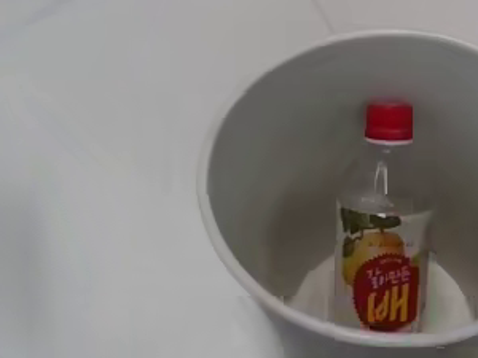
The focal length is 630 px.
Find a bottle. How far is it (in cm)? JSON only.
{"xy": [381, 255], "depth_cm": 41.7}
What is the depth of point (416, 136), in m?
0.450
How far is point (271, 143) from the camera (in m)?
0.415
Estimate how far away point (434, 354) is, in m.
0.293
